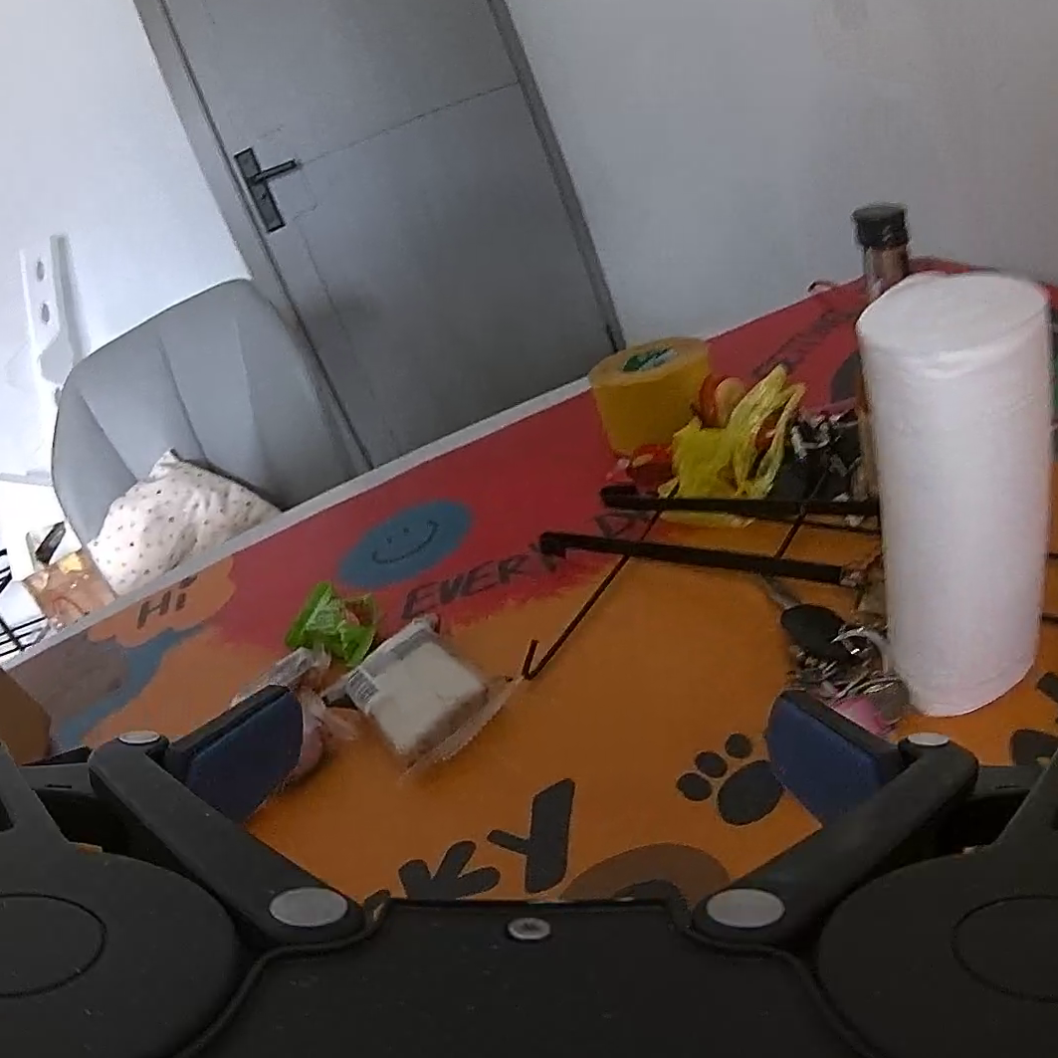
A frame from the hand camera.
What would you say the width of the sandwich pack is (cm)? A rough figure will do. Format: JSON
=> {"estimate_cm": 5}
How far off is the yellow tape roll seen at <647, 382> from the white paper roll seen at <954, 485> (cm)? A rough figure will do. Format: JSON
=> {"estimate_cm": 26}
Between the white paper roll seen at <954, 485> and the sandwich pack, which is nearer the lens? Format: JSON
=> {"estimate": "white paper roll"}
